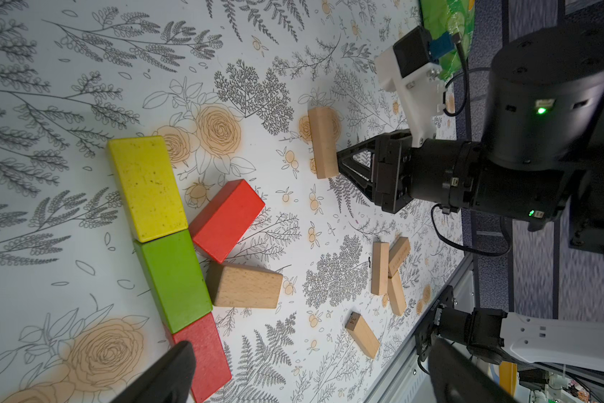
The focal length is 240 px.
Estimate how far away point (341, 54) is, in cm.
31.5
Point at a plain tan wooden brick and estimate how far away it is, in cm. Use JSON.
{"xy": [241, 286], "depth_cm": 19.5}
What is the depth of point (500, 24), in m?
0.578
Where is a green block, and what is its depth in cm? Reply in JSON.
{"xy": [166, 256], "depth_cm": 15.8}
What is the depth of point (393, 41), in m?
0.403
